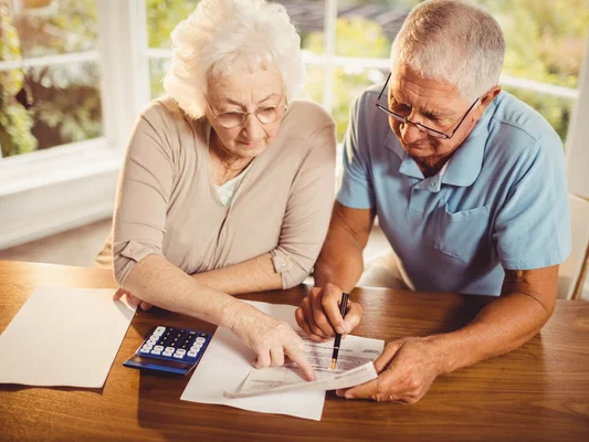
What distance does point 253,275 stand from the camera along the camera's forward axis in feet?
4.83

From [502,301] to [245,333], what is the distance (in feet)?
1.97

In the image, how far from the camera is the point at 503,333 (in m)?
1.24

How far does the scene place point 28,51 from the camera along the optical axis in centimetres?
323

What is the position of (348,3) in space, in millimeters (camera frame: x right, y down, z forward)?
(322, -1291, 3426)

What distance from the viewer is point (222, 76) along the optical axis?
4.38 ft

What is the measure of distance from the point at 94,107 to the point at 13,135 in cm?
54

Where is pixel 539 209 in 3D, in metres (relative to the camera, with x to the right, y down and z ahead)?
(0.58, -0.03, 1.35)

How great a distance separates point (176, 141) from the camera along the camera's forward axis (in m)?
1.47

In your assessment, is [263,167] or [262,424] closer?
[262,424]

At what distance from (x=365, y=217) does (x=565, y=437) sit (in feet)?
2.78

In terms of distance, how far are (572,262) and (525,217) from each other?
45 cm

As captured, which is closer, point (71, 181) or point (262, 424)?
point (262, 424)

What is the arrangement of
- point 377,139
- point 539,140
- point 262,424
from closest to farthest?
1. point 262,424
2. point 539,140
3. point 377,139

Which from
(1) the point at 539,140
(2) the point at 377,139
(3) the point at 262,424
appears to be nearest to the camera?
(3) the point at 262,424

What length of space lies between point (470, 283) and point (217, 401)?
0.88m

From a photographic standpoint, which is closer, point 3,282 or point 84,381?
point 84,381

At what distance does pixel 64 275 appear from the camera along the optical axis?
1.47m

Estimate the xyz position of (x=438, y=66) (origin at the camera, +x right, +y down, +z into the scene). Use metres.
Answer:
(0.31, -0.33, 1.25)

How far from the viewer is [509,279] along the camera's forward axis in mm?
1400

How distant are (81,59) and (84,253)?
1192mm

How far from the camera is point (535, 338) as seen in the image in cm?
130

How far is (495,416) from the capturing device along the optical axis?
3.50 feet
